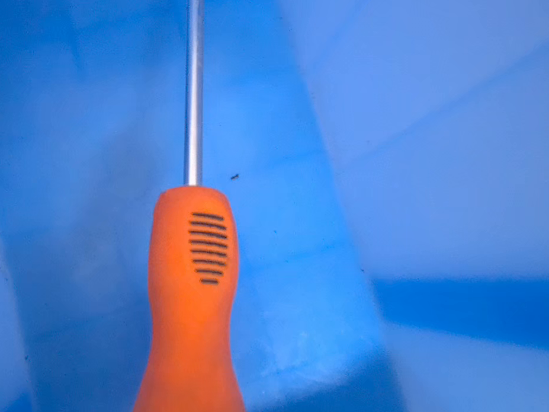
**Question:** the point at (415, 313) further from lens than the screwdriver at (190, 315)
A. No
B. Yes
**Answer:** B

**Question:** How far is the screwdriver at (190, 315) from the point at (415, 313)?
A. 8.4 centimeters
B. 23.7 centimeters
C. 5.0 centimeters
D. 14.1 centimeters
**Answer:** A

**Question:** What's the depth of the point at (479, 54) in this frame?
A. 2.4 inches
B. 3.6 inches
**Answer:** B

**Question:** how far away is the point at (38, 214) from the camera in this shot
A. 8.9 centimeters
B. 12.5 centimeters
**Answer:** B

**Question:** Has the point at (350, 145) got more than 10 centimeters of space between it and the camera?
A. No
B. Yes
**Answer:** B

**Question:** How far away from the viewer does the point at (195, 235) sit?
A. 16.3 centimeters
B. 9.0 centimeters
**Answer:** B

